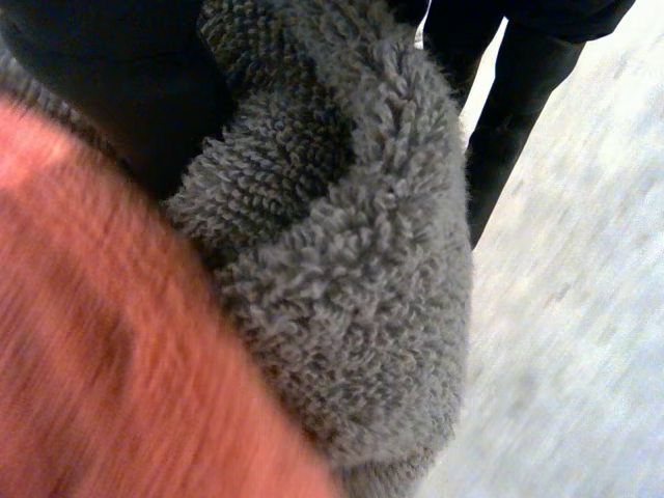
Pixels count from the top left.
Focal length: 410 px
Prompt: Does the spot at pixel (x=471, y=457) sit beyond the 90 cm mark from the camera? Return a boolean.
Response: False

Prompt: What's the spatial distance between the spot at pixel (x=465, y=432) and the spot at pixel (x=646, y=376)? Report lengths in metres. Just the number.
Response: 0.204

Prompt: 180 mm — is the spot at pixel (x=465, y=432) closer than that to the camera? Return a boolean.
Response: False

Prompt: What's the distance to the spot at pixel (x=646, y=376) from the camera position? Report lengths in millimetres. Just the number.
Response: 435

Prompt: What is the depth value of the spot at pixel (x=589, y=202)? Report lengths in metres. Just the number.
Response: 0.487

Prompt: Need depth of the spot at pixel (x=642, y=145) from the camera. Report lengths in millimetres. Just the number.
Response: 497

